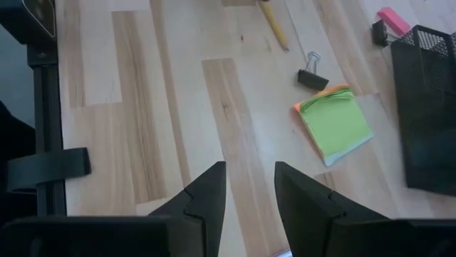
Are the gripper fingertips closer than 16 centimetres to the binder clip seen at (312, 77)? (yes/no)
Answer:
No
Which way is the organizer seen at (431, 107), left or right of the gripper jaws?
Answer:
right
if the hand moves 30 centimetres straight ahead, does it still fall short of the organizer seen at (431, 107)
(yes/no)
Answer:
No
